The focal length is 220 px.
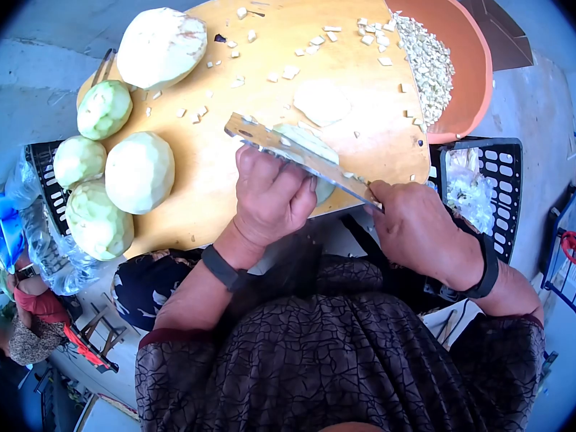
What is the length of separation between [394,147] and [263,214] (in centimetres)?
23.4

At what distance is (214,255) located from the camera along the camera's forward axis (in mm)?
259

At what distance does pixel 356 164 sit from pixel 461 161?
0.492 m

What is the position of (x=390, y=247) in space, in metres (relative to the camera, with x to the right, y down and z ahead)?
(0.092, 0.028, 0.183)

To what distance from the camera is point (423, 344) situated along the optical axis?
18.2 centimetres

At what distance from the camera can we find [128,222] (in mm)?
281

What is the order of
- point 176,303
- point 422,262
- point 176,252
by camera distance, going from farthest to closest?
point 176,252 > point 176,303 > point 422,262

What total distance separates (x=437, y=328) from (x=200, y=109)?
52.00 inches

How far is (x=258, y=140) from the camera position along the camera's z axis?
0.506 feet

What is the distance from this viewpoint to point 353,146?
11.86 inches

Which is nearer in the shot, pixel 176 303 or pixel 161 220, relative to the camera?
pixel 176 303

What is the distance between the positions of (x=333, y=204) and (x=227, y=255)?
17.5 centimetres

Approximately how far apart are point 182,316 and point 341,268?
0.248 metres

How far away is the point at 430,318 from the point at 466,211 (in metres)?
0.613

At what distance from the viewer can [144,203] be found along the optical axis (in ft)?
0.783

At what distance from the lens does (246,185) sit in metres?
0.215

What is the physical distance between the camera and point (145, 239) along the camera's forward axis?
346 mm

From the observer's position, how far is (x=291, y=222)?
0.242 metres

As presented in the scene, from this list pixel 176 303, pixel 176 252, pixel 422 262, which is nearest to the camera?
pixel 422 262

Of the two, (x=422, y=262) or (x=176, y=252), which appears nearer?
(x=422, y=262)

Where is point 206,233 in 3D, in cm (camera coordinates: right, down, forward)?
(-13.3, 2.7, 34.4)

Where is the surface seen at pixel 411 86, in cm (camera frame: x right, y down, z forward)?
(19.2, -20.5, 26.5)
